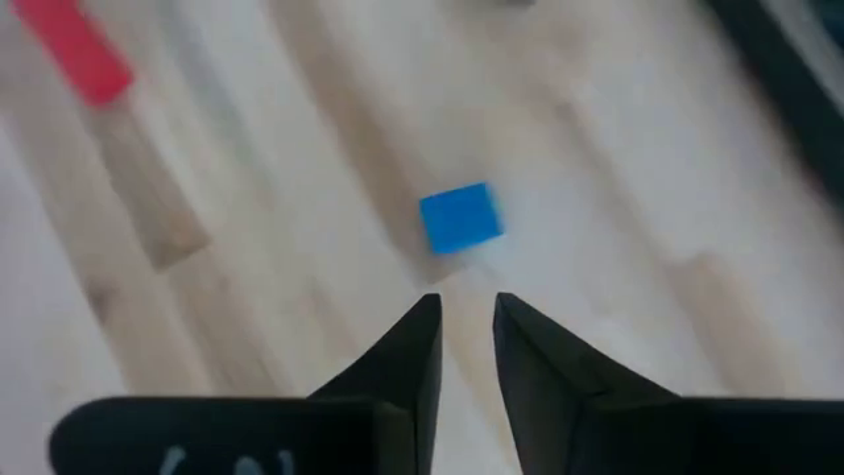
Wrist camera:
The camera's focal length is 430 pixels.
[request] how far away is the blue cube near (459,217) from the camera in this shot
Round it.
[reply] Around 24 centimeters.
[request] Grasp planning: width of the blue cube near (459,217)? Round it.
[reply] I'd say 4 centimeters.
